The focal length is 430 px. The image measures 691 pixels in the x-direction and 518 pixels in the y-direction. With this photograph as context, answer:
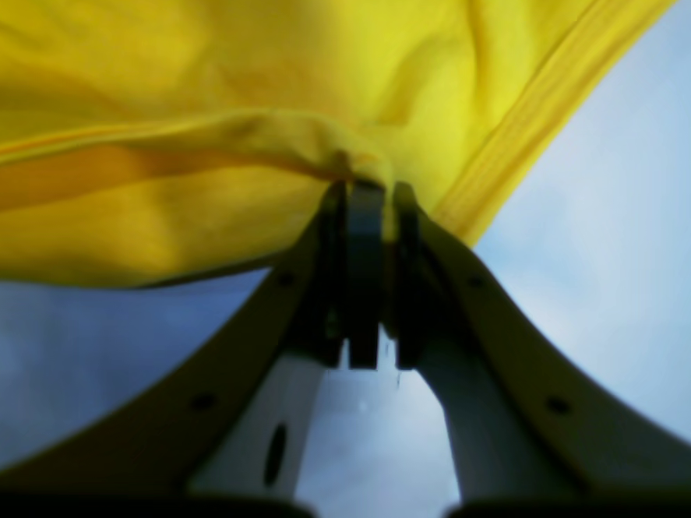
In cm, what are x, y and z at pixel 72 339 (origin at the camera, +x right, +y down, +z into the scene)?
(-9.8, 2.9, 16.2)

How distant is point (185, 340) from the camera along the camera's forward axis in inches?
6.22

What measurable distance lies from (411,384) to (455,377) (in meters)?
0.082

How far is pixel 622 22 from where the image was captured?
12.0 cm

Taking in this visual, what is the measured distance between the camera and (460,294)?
7.7 cm

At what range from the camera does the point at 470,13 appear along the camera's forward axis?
125 mm

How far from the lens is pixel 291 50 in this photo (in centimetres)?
12.9

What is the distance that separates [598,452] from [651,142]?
13.4 centimetres

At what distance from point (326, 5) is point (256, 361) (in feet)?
0.354

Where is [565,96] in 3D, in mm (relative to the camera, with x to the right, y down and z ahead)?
(68, -50, 125)

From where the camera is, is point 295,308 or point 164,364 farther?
point 164,364

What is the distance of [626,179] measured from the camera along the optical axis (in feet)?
0.461

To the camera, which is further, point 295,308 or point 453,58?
point 453,58

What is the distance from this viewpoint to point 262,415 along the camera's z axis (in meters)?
0.063

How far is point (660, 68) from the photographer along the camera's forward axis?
0.439 ft
